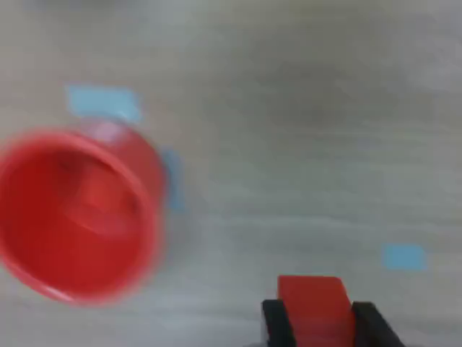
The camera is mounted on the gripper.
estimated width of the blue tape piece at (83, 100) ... 1.9 centimetres
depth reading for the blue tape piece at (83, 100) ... 28.7 centimetres
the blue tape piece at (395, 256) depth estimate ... 30.8 centimetres
